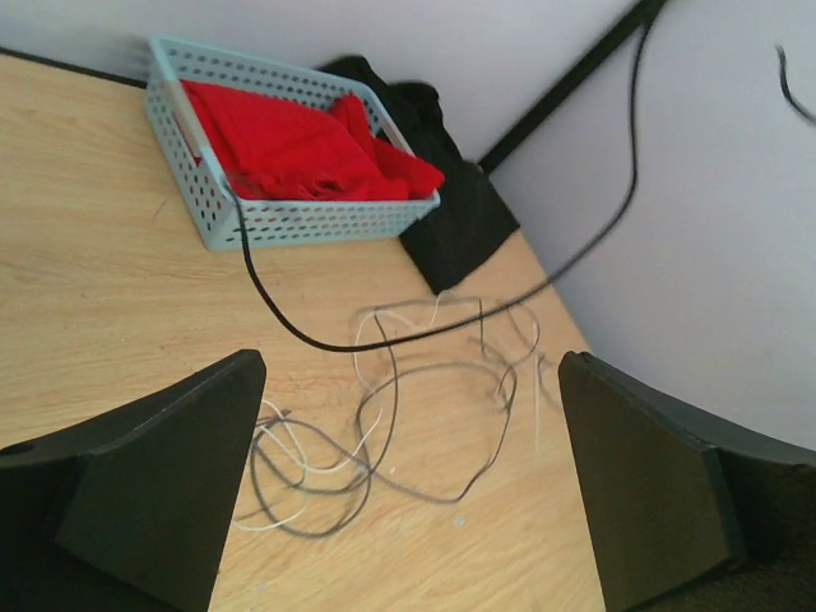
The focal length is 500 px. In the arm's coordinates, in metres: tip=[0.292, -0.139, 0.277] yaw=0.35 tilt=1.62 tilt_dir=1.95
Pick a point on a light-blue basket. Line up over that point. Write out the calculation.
Light-blue basket: at (276, 222)
Where the gripper would land: (157, 577)
Offset right in the picture: about -0.003 m
Offset up in the picture: about 0.296 m
Picture right, in the arm's axes = (cos(yaw), sin(yaw)) = (cos(0.35), sin(0.35)) = (0.939, 0.343)
Picture up, in the arm's axes = (-sin(yaw), cos(yaw)) = (-0.343, 0.939)
Move = offset right * picture right + offset up * picture up = -0.003 * (0.939, 0.343) + 0.296 * (-0.343, 0.939) = (-0.104, 0.277) m
Target = tip + move = (0.292, -0.139) + (-0.104, 0.277) = (0.188, 0.138) m
Length of the move = sqrt((-0.104)^2 + 0.277^2) = 0.296 m
Lined up to begin with (within 0.02 m)? 0.296 >= 0.02, so no
